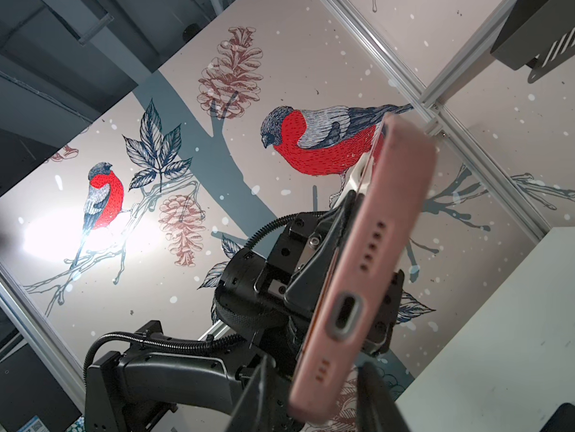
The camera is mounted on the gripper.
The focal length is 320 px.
**Question:** length the pink phone case please
**Answer:** Approximately 6.7 cm.

**Question:** Would you mind estimating how wide the pink phone case is?
**Answer:** Approximately 1.2 cm.

